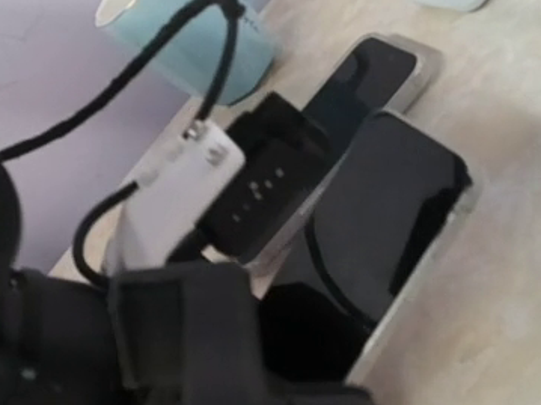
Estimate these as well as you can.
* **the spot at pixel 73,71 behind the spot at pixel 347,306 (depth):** 368 mm
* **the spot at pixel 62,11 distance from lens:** 608 mm
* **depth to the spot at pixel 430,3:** 434 mm
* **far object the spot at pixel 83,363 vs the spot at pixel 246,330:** the spot at pixel 83,363
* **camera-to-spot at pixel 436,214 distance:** 241 mm
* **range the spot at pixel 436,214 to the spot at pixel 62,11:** 457 mm
